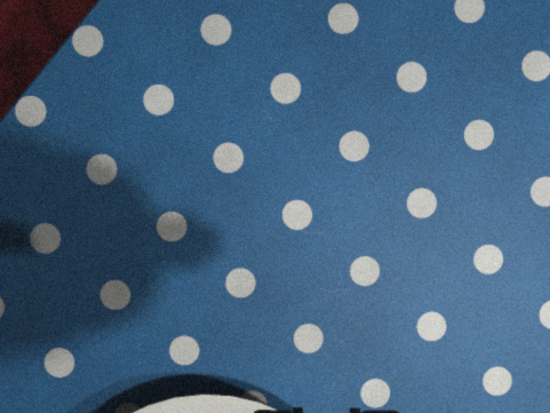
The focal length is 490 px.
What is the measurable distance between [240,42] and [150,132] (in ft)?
0.203

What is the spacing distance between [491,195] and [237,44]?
0.146 meters

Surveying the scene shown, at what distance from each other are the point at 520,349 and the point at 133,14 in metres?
0.254

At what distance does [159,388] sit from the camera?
24.5 centimetres

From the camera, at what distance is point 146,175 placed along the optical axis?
24.2 centimetres

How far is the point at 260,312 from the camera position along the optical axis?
24.4 centimetres

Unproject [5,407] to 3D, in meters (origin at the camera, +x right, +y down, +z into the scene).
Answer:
(-0.135, 0.100, 0.245)

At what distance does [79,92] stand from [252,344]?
0.494ft

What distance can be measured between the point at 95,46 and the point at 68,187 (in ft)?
0.229

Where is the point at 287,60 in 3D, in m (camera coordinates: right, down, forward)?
(0.006, -0.072, 0.240)

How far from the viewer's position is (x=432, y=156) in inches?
9.51

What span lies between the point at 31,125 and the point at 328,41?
5.93 inches

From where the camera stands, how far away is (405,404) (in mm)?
246

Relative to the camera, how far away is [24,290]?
24.3 centimetres

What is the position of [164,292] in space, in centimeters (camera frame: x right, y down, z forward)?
(-5.5, 4.3, 24.4)

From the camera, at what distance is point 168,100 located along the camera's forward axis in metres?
0.241

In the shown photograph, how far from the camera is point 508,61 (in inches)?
9.45

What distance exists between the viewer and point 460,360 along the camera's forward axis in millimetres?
245
